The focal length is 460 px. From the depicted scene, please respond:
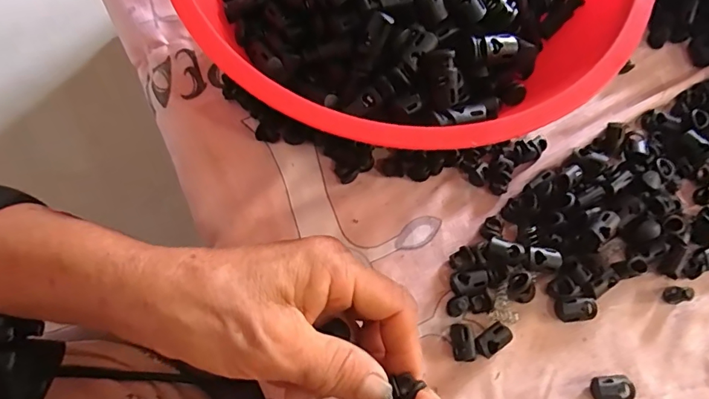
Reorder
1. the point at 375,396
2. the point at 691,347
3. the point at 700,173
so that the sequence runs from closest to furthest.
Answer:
the point at 375,396 → the point at 691,347 → the point at 700,173

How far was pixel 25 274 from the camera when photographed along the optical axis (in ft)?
0.647

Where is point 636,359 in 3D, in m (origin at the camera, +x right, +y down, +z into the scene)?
(0.161, 0.091, 0.263)

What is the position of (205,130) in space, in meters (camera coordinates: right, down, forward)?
(-0.093, -0.043, 0.287)

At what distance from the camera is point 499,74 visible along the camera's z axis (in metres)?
0.242

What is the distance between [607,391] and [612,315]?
4.3 centimetres

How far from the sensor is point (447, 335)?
0.261m

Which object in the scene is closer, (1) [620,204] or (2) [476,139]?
(2) [476,139]

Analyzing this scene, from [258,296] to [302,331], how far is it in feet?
0.076

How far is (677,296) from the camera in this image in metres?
0.267

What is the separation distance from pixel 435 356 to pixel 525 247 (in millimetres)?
81

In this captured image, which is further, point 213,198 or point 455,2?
point 213,198

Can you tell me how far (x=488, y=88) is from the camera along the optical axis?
24.3cm

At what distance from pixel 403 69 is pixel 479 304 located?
0.138m

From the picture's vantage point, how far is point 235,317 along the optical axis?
17.5cm

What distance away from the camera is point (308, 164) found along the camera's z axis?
0.285 m

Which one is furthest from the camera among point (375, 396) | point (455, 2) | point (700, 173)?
point (700, 173)

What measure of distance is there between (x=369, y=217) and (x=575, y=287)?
126 millimetres

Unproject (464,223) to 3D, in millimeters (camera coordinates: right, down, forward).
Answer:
(67, 15, 281)

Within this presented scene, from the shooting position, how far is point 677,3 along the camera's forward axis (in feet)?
1.045

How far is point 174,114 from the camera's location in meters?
0.290

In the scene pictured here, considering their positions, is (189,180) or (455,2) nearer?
(455,2)

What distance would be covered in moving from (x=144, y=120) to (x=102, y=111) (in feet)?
0.226
